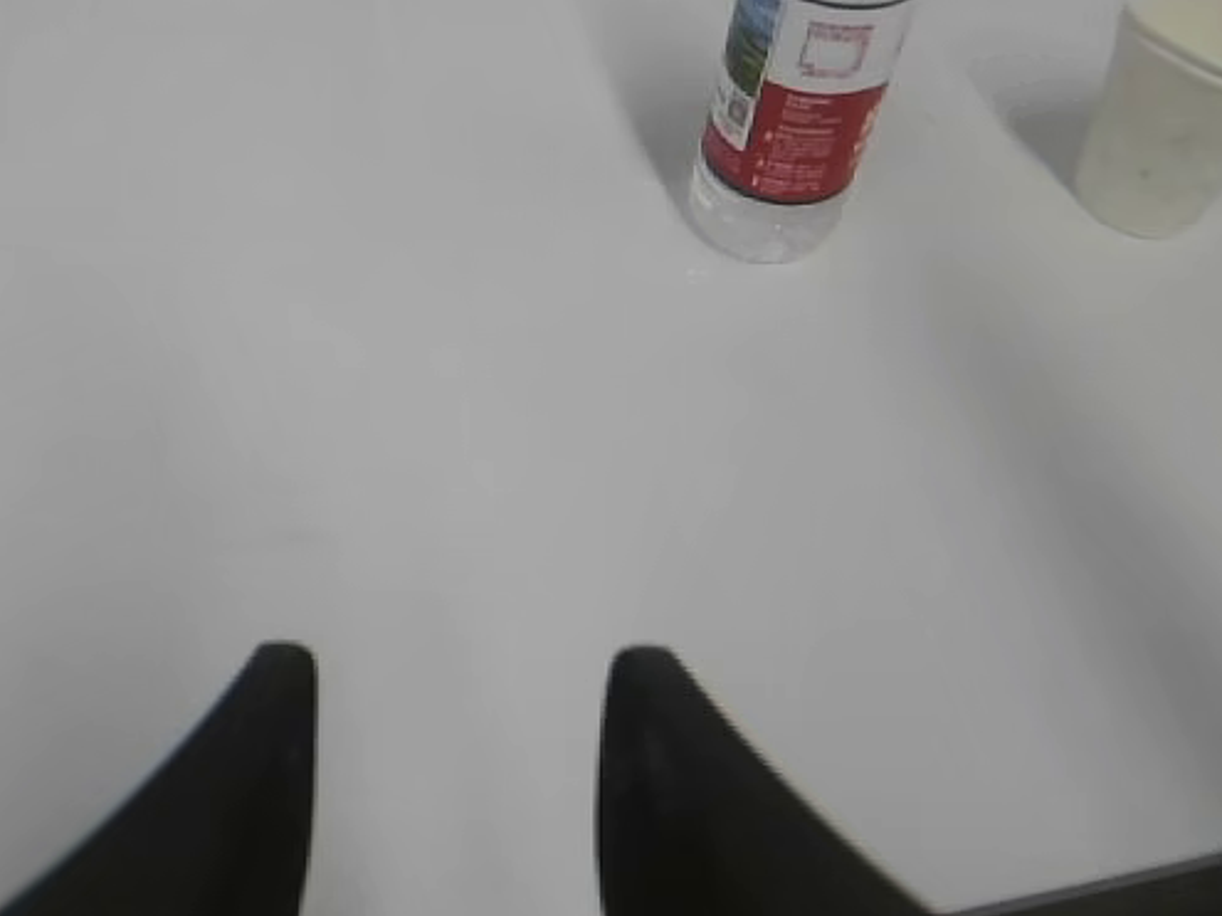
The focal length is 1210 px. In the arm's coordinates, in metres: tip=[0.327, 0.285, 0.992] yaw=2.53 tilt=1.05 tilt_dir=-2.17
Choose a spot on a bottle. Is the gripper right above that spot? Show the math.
Bottle: at (803, 65)
Spot straight below the gripper: below the image
Error right in the image ≈ 0.114 m
Error up in the image ≈ 0.296 m
Image right, in the arm's axes = (cos(yaw), sin(yaw)) = (cos(2.53), sin(2.53)) = (-0.819, 0.574)
Image up, in the arm's axes = (-sin(yaw), cos(yaw)) = (-0.574, -0.819)
Move = error right · image right + error up · image up = 0.114 · (-0.819, 0.574) + 0.296 · (-0.574, -0.819) = (-0.263, -0.177) m
New position = tip + move = (0.327, 0.285) + (-0.263, -0.177) = (0.064, 0.108) m
Length of the move = √((-0.263)² + (-0.177)²) = 0.317 m
Lined up (within 0.02 m)? 0.317 ≥ 0.02, so no
